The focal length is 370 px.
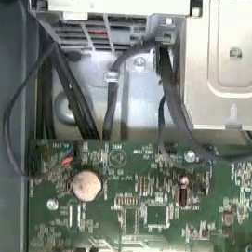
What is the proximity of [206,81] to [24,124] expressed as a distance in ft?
0.436

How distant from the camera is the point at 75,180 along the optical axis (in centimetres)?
25.4

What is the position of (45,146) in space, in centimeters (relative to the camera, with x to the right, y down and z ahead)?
(-5.5, 1.5, 26.1)

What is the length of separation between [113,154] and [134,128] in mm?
28

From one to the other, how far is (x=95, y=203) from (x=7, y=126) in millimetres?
82

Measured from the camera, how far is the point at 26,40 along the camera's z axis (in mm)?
255

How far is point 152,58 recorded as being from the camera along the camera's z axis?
0.888ft

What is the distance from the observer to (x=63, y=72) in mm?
267

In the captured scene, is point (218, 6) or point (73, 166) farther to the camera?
point (73, 166)

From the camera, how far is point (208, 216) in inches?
10.11

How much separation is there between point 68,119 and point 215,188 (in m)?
0.118

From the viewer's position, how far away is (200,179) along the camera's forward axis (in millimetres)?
257

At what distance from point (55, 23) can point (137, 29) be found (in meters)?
0.044

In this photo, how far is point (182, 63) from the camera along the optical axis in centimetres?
18.3

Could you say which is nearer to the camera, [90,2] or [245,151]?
[90,2]

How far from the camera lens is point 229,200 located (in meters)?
0.257

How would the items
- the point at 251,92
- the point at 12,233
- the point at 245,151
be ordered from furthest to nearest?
1. the point at 245,151
2. the point at 12,233
3. the point at 251,92

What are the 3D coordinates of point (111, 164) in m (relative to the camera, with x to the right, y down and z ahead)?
(-0.010, 0.027, 0.259)

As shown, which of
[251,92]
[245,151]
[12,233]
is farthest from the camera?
[245,151]

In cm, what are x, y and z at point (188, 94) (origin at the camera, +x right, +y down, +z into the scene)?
(3.0, -1.5, 17.6)

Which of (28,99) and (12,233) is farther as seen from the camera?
(28,99)

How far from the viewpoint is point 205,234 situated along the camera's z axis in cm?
25.6

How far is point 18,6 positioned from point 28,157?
9.8cm
